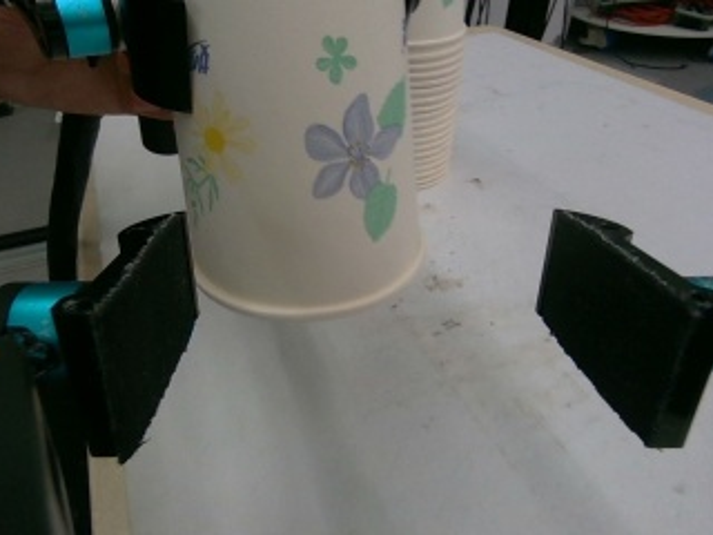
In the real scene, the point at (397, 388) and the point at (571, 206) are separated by 192 millimeters, point to point.
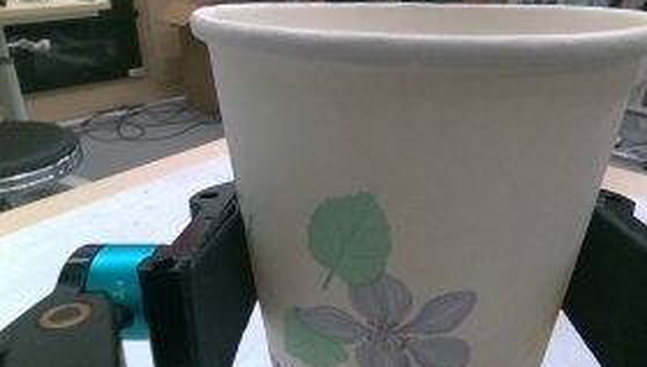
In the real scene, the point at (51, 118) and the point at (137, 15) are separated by 658 millimeters, point to point.
